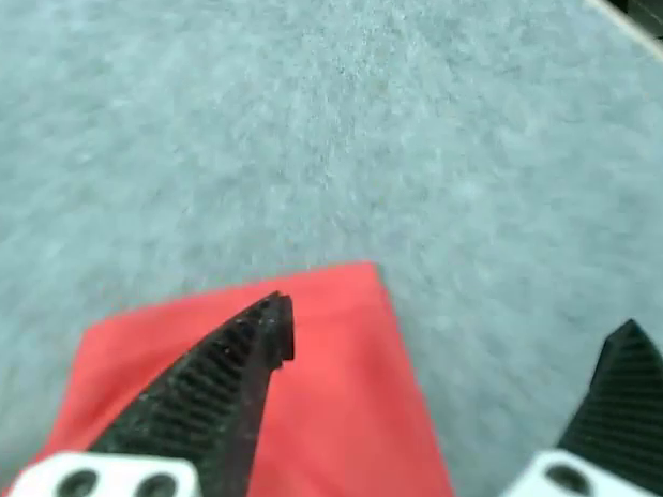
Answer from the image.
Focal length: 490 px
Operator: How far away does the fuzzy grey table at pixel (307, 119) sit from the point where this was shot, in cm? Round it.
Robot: 20 cm
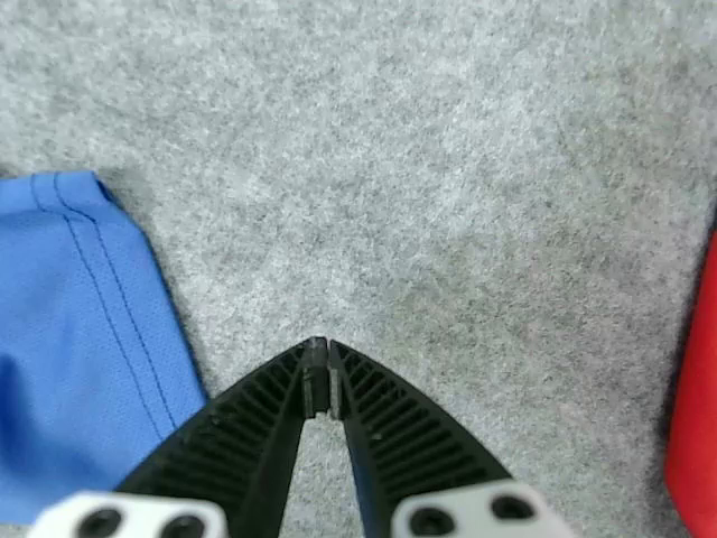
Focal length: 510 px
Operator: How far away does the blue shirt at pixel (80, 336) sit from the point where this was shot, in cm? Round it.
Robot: 15 cm
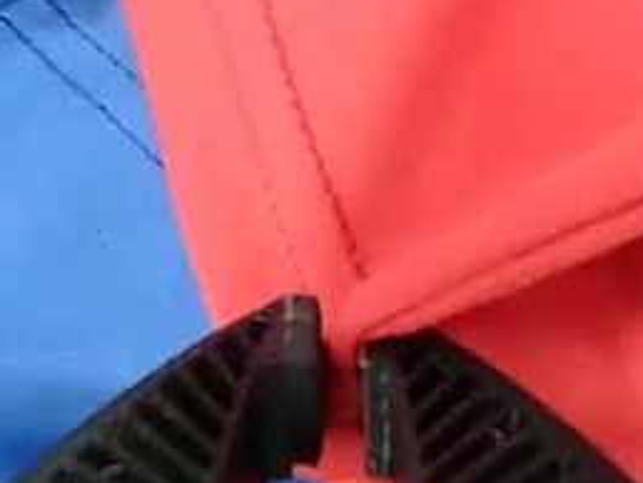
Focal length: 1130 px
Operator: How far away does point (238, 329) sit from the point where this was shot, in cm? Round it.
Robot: 12 cm
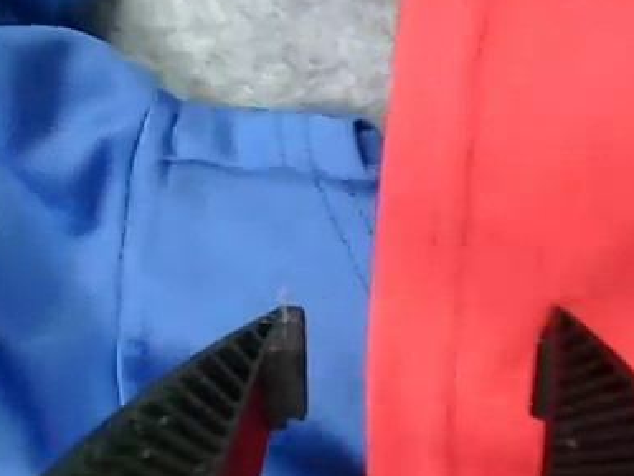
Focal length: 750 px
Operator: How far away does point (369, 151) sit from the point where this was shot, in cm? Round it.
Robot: 15 cm
